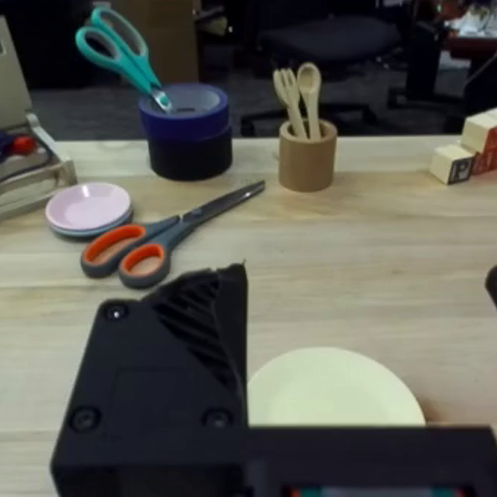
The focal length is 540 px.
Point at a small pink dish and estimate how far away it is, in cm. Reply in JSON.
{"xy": [90, 205], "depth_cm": 52.5}
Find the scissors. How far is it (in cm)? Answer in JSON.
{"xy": [131, 247], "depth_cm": 46.8}
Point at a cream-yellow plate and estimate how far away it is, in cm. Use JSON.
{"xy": [318, 385], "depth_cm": 35.7}
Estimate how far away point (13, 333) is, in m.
0.402
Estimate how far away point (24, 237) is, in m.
0.501
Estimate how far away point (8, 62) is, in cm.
56.7
